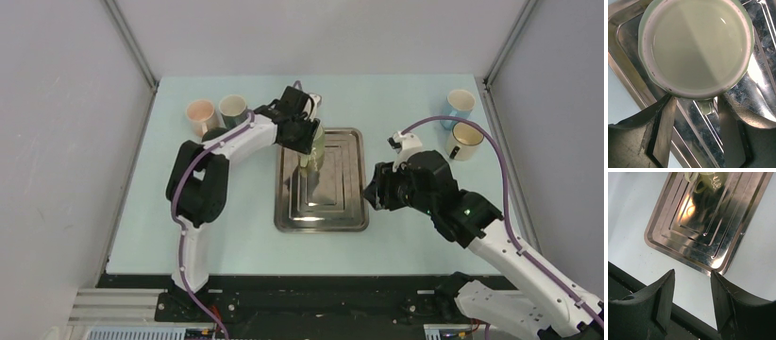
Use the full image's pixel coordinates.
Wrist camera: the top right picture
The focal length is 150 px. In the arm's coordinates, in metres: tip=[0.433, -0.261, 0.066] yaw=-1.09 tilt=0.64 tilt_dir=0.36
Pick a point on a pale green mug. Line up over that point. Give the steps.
Pale green mug: at (697, 38)
Where the gripper would land: (696, 93)
Gap right in the picture ≈ -0.001 m
Gap up in the picture ≈ 0.051 m
Picture right, in the arm's axes = (cos(yaw), sin(yaw)) = (cos(-1.09), sin(-1.09)) = (0.462, -0.887)
Picture up, in the arm's axes = (-sin(yaw), cos(yaw)) = (0.887, 0.462)
Move = gap right × picture right + gap up × picture up = -0.001 × (0.462, -0.887) + 0.051 × (0.887, 0.462) = (0.045, 0.024) m
Target = tip + move = (0.433, -0.261) + (0.045, 0.024) = (0.478, -0.237) m
Distance to move = √(0.045² + 0.024²) = 0.051 m
Lined up before moving (within 0.02 m)? 0.051 ≥ 0.02, so no
